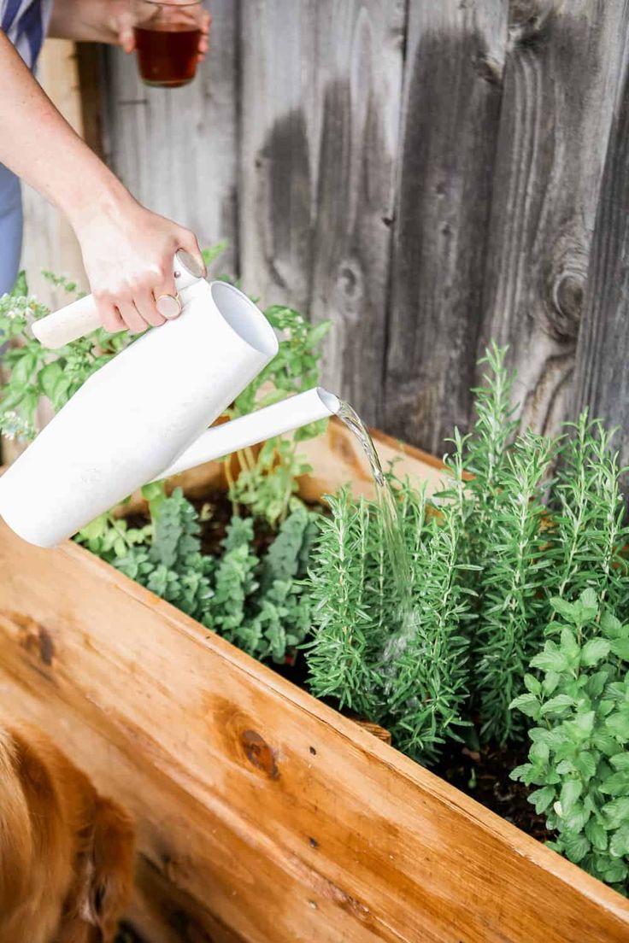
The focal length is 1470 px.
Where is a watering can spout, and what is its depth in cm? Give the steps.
Position in the image: (256, 428)
Edge pixels: (153, 479), (336, 396)
Size in pixels = sqrt((336 - 153)^2 + (479 - 396)^2) = 201 px
True size ≈ 14.2 cm
Depth = focal length * true size / size in pixels = 1470 * 14.2 / 201 = 103.9 cm
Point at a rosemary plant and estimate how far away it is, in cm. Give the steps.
Position in the image: (433, 628)
Edge pixels: (421, 761), (455, 436)
Size in pixels = sqrt((455 - 421)^2 + (761 - 436)^2) = 327 px
True size ≈ 25.5 cm
Depth = focal length * true size / size in pixels = 1470 * 25.5 / 327 = 114.6 cm
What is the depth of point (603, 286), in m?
1.290
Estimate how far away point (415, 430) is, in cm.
158.8
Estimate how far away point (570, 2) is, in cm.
124.4
